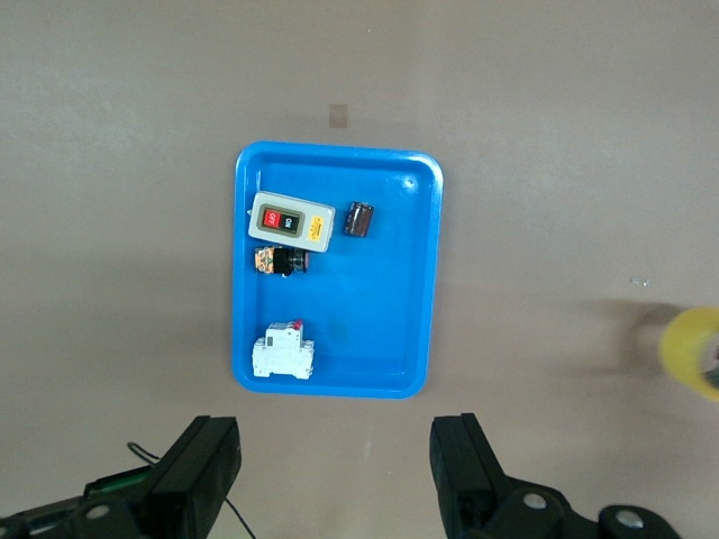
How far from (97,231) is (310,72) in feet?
1.16

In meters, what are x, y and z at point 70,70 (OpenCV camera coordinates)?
(-0.372, -0.259, 0.548)

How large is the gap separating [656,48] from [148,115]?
662mm

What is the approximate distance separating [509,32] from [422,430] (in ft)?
1.83

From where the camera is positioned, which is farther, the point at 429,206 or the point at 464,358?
the point at 464,358

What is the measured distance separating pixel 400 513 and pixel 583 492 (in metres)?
0.28

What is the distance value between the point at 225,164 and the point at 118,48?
0.19 meters

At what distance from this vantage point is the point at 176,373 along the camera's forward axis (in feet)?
2.03

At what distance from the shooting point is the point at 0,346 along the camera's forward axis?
0.60 metres

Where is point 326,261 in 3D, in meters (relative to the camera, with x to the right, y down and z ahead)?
(-0.050, -0.018, 0.594)

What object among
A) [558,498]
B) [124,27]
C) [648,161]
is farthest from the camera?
[648,161]

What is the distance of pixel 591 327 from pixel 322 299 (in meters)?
0.39

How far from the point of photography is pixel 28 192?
1.875 ft

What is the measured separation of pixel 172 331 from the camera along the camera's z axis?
607mm

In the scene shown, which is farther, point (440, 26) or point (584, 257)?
point (584, 257)

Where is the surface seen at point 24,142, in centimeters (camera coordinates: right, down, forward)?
(-44.0, -17.2, 56.1)

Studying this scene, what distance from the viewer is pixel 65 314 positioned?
0.60 metres

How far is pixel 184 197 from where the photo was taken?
57.7cm

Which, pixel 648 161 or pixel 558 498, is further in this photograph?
pixel 648 161

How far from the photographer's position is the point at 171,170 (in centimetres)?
57.1

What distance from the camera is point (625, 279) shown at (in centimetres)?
61.0

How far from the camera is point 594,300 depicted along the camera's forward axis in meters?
0.61

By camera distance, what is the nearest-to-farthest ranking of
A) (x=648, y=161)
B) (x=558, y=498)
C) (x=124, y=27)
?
(x=558, y=498) → (x=124, y=27) → (x=648, y=161)
